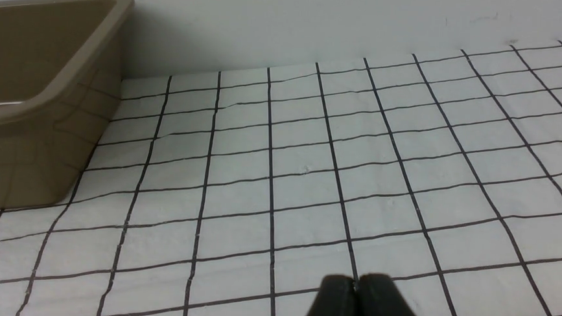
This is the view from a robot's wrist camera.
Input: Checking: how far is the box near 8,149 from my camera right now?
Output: Approx. 400 mm
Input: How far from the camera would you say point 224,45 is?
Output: Approx. 595 mm
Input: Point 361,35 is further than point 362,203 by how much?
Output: Approx. 184 mm
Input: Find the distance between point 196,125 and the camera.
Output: Approx. 519 mm
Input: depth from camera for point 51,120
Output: Approx. 402 mm
